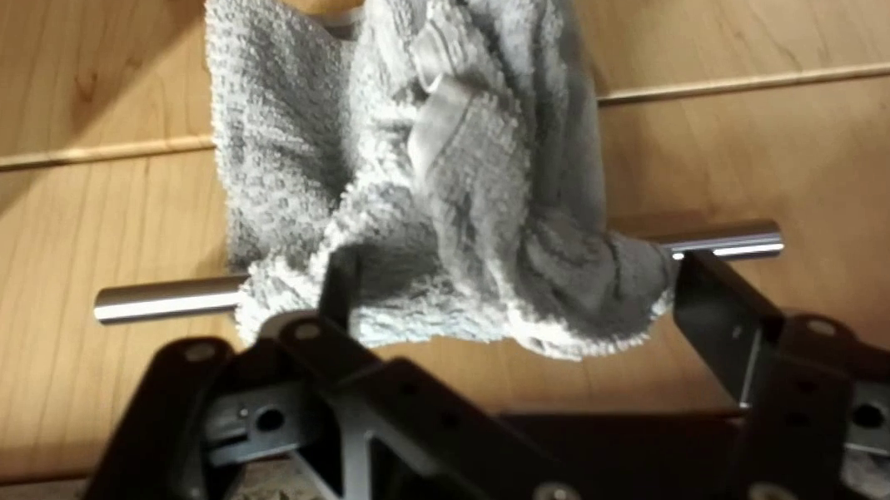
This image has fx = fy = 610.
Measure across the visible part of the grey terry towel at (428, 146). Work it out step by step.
True span ≈ 12.9 cm
Endpoints: (220, 172), (597, 126)
Span in the image = sqrt((597 - 220)^2 + (172 - 126)^2) = 380 px
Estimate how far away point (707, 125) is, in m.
0.235
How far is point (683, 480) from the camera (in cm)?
8.3
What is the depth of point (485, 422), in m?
0.085
